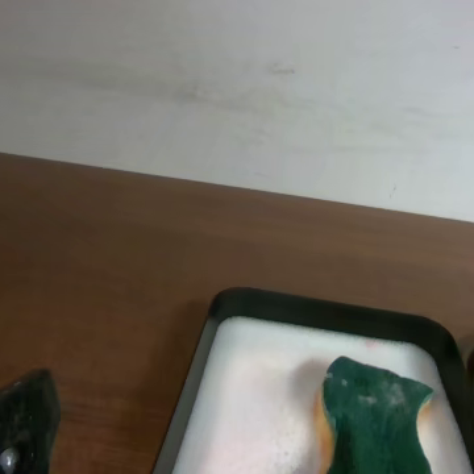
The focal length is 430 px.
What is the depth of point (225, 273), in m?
0.42
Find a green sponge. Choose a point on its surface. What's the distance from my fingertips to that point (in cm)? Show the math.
Where the fingertips would meet: pixel (269, 389), depth: about 9.5 cm
Green sponge: pixel (369, 403), depth: about 26.4 cm
Ahead = object depth - fingertip depth = 26.4 - 9.5 = 16.9 cm
Right of the fingertips: about 6.0 cm
Down from the fingertips: about 6.9 cm
Distance = sqrt(ahead^2 + right^2 + down^2) = sqrt(16.9^2 + 6.0^2 + 6.9^2) = 19.2 cm
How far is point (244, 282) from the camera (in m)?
0.41
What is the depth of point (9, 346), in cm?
30.9
